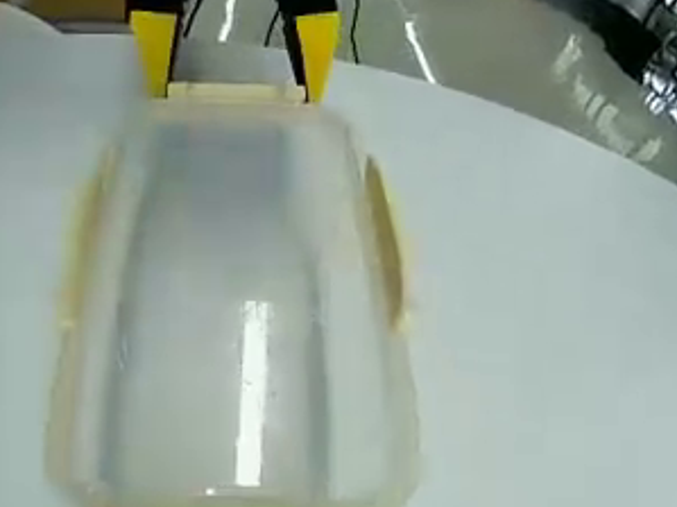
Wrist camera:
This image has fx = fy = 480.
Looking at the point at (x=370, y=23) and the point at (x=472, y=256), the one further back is the point at (x=370, y=23).
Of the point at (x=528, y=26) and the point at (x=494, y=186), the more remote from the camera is the point at (x=528, y=26).
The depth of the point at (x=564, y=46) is 330.2 cm.
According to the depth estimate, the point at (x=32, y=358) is 20.2 cm from the camera.
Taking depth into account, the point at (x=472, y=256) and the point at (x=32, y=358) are 29.5 cm apart.
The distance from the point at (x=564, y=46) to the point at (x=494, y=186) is 375.3 cm.
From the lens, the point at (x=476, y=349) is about 29.8 cm away.
